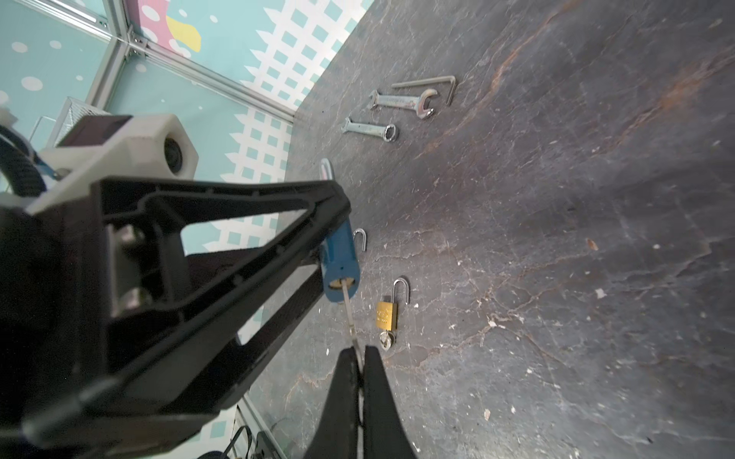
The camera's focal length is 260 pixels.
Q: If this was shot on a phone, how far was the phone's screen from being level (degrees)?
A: 56
